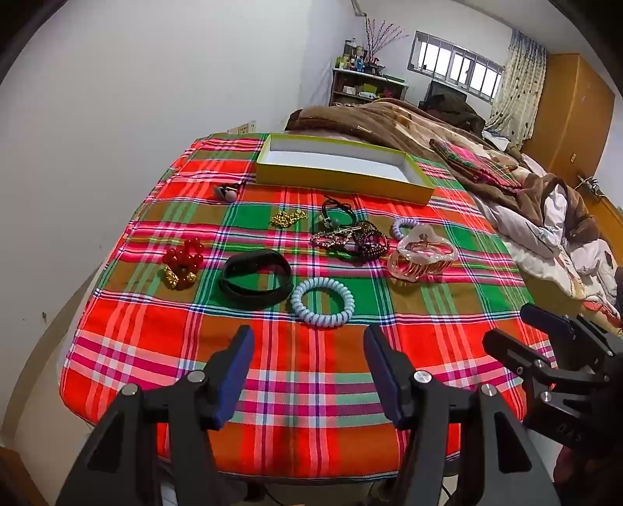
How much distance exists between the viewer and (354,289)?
0.733ft

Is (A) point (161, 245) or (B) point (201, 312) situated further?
(A) point (161, 245)

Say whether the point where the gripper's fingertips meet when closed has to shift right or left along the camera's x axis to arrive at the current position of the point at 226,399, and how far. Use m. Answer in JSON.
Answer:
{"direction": "left", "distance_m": 0.029}

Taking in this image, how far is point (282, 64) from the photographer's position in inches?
45.06

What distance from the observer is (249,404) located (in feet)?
0.474

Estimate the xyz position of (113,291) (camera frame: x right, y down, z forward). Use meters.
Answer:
(-0.197, 0.024, 0.184)

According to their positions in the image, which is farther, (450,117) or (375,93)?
(375,93)

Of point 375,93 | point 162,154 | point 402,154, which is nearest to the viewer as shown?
point 402,154

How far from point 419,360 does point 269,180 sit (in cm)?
29.3

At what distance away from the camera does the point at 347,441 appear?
0.132 meters

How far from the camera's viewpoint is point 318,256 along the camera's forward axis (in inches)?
9.78

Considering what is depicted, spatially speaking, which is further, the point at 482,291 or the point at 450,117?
the point at 450,117

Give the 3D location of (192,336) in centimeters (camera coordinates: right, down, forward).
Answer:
(-9.3, 5.6, 17.1)

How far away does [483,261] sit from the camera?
0.920ft

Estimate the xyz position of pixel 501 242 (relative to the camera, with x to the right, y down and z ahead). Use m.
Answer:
(0.341, -0.045, 0.320)

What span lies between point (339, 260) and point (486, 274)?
211mm

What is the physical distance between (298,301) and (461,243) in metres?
0.257

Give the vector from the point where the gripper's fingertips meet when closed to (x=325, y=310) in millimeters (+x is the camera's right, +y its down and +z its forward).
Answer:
(16, 2, 74)

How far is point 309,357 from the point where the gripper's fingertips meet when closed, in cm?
5.4

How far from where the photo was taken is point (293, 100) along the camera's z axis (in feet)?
4.857

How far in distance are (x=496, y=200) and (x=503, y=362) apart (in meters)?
0.668

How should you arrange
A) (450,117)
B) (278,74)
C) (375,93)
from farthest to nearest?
(375,93), (450,117), (278,74)

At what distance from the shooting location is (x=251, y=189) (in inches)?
12.49

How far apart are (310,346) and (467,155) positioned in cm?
104.7

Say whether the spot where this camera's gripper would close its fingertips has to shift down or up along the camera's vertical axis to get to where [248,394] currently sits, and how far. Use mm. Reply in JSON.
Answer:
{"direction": "down", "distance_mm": 55}

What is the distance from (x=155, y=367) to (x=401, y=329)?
0.209m

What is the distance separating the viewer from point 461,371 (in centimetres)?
17.1
